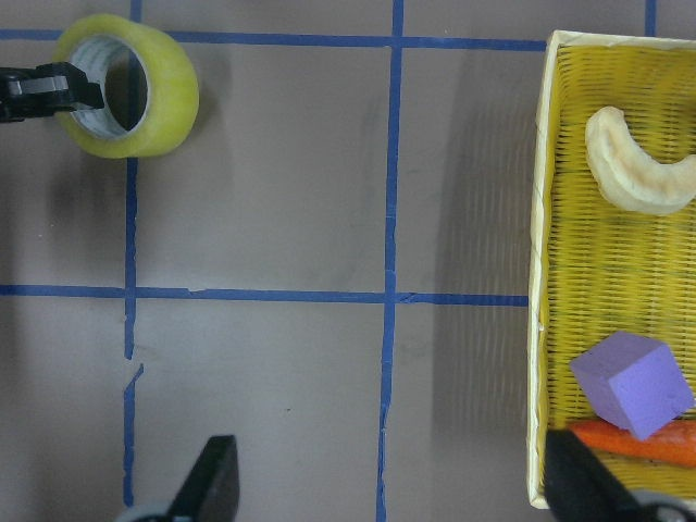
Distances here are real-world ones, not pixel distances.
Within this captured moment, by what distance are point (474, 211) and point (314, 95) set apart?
183 millimetres

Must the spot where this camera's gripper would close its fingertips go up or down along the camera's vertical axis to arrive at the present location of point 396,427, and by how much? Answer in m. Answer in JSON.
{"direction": "down", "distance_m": 0.099}

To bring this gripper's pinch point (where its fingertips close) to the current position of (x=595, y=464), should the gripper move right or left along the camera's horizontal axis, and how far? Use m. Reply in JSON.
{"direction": "right", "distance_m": 0.048}

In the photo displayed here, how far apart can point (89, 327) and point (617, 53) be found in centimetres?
52.6

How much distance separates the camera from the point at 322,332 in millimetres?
476

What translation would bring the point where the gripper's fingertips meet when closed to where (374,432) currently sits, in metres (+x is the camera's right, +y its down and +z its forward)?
(0.012, 0.103, 0.319)

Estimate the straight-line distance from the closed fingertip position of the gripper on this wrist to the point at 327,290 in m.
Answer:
0.317

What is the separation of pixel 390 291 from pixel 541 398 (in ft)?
0.518

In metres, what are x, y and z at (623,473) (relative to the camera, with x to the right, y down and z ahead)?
(0.242, 0.186, 0.443)

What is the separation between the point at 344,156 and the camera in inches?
18.45

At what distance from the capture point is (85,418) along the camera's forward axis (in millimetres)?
479

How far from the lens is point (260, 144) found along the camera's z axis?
0.469 metres

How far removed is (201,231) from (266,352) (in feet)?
0.425

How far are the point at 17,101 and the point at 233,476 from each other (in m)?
0.333

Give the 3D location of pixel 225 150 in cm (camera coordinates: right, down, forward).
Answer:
(-11.5, -10.4, 46.9)

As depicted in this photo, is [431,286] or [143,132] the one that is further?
[431,286]

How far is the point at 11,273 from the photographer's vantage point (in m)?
0.474

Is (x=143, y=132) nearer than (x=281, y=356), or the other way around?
(x=143, y=132)

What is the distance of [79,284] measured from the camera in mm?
474

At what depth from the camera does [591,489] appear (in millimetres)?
117

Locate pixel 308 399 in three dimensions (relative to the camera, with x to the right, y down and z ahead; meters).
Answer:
(-0.039, 0.130, 0.479)

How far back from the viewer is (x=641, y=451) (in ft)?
1.424

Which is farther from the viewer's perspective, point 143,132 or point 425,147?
point 425,147

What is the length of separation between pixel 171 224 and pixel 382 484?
317mm

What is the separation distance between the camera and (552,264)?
0.467m
